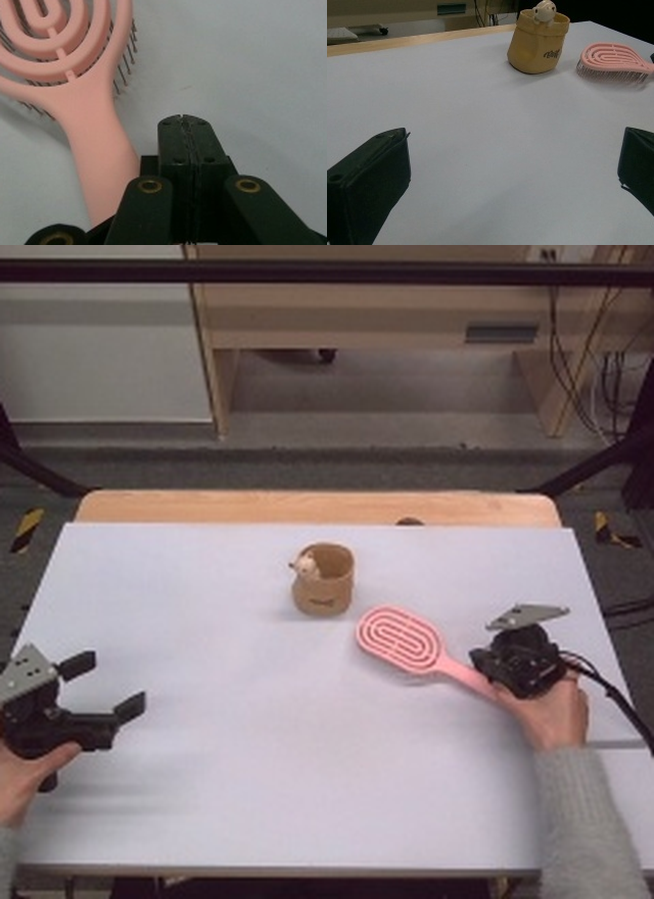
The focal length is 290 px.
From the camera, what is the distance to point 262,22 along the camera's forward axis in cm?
15.9

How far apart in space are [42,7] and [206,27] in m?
0.083

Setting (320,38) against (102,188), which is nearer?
(102,188)

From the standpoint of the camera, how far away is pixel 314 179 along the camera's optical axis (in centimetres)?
12.3

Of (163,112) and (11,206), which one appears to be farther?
(163,112)

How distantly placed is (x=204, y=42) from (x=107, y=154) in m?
0.092

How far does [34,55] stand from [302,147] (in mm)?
120

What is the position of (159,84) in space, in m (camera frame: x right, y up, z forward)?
(-0.002, 0.018, 0.138)

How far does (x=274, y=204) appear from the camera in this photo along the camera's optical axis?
6.1 centimetres

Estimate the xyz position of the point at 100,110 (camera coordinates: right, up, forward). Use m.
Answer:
(-0.020, 0.004, 0.094)

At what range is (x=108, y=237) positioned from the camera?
52mm

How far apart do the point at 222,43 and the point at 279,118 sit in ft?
0.160

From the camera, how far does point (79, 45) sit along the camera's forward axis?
0.373 feet

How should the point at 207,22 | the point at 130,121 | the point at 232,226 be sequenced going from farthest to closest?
the point at 207,22 → the point at 130,121 → the point at 232,226

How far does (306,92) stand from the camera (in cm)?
14.2

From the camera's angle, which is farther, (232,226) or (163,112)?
(163,112)

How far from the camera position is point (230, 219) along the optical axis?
0.209 feet

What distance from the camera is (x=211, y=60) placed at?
14.6 centimetres

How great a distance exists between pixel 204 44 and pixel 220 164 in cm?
9.4

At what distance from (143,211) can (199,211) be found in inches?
0.77

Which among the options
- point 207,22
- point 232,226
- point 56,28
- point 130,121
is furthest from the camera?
point 207,22

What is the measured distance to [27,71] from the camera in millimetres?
107

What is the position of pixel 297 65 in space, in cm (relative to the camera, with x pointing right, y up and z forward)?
(6.8, 2.9, 14.8)
